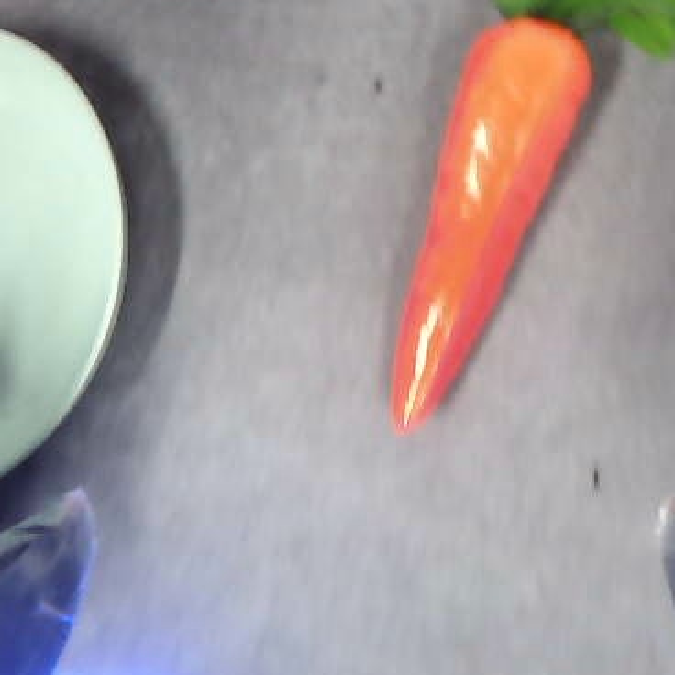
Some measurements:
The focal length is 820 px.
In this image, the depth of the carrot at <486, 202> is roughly 10.7 in.
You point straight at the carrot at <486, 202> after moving 1.4 in to the right and 0.9 in up.
